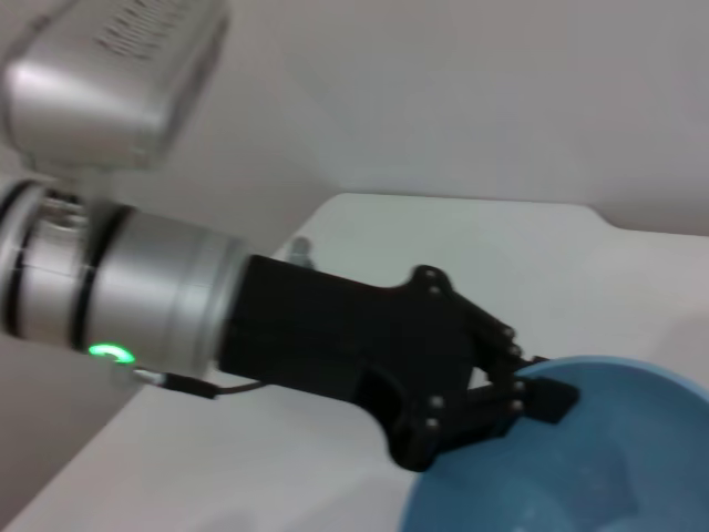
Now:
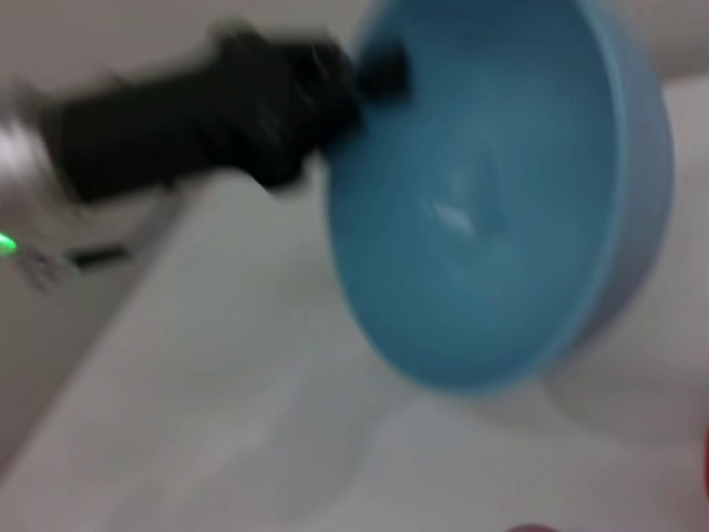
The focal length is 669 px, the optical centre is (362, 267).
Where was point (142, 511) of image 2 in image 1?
out of view
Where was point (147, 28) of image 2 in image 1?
[306, 78]
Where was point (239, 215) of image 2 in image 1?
[358, 268]
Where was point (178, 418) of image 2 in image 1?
[279, 478]
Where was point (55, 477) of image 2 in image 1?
[147, 500]
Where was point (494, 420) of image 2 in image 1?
out of view
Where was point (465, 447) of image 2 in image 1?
out of view
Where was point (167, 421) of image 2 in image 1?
[267, 477]
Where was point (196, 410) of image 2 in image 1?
[298, 475]
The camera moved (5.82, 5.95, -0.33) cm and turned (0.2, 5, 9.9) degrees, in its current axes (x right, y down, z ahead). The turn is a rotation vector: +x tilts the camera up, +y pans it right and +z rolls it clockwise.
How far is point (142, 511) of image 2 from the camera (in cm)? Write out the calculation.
Match in image 1: out of view, so can't triangulate
Depth by eye ~ 46.2 cm
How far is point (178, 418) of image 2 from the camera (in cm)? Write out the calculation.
Match in image 1: (279, 478)
Lens distortion: small
Without the rotation = (279, 478) rotated by (-0.2, -5, -9.9) degrees = (258, 500)
Disparity in y = 500 - 418 = 82 px
Pixels from centre = 500 - 267 = 233 px
Depth = (focal length * move down - pixels from centre * move ahead) / disparity = (669 * 5.95 - 233 * (-0.33)) / 82 = (3980.55 - (-76.89)) / 82 = 4057.44 / 82 = 49.5 cm
